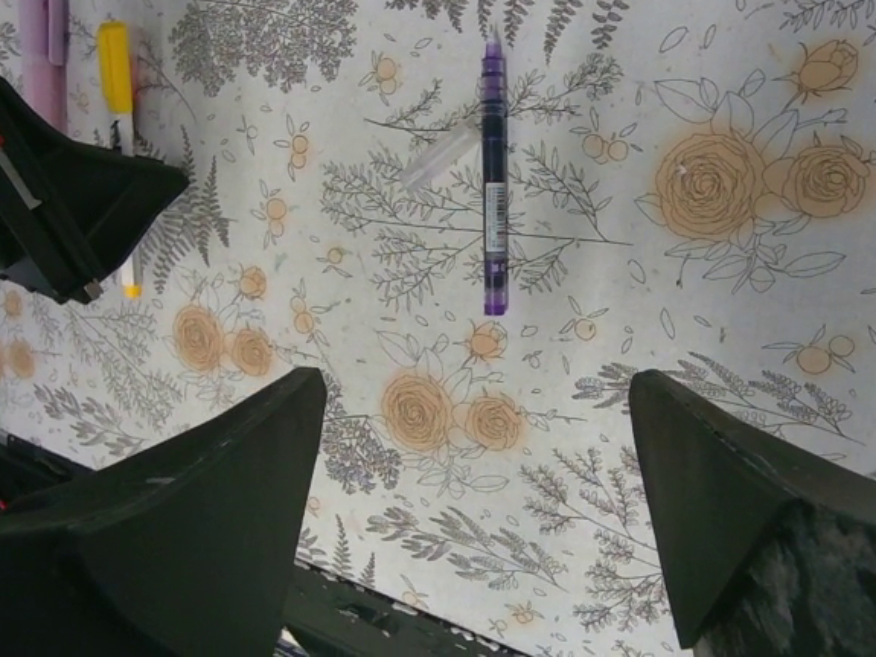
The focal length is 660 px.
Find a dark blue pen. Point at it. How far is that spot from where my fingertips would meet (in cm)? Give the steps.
Where the fingertips would meet: pixel (476, 380), depth ≈ 14.9 cm
Dark blue pen: pixel (495, 169), depth ≈ 28.3 cm
Ahead = object depth - fingertip depth = 28.3 - 14.9 = 13.4 cm
Right of the fingertips ≈ 0.8 cm
Down from the fingertips ≈ -7.4 cm
Distance = sqrt(ahead^2 + right^2 + down^2) = sqrt(13.4^2 + 0.8^2 + (-7.4)^2) = 15.3 cm
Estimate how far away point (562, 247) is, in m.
0.283
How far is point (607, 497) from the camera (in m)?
0.292
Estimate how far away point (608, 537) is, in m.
0.295
